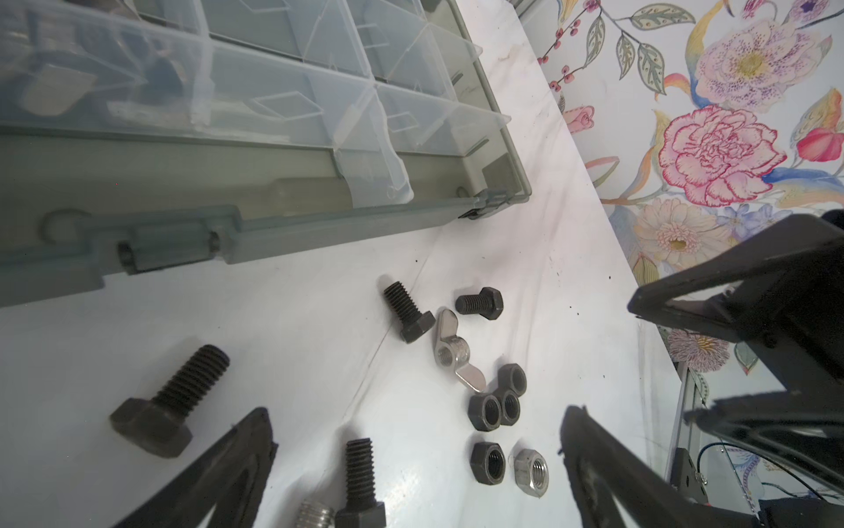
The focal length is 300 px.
If the camera had to face the smoky-grey organizer box @ x=238, y=130 squarely, which way would it rotate, right or left?
Answer:
left
Which edge of the photo, left or right, is the smoky-grey organizer box @ x=238, y=130 nearer to?
Answer:
left
Answer true or false: in the wrist camera view, the gripper is to the right of the silver nut @ x=529, y=464.
Answer:
false
